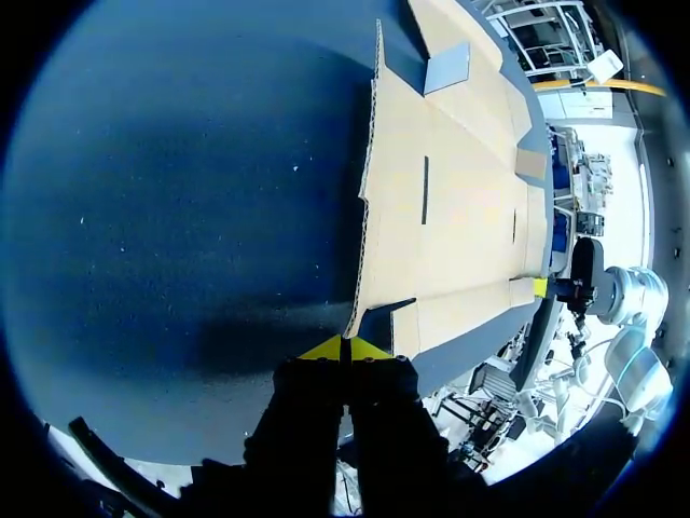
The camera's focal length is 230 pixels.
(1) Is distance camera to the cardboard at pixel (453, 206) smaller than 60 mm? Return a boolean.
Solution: false
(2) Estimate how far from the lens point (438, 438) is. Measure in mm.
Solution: It's 49 mm away.
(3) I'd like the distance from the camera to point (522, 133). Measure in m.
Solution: Approximately 0.209 m.
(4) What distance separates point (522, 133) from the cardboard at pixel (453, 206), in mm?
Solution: 218 mm
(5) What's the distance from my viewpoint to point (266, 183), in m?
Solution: 0.085 m from the camera.
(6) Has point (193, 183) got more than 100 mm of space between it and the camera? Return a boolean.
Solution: false
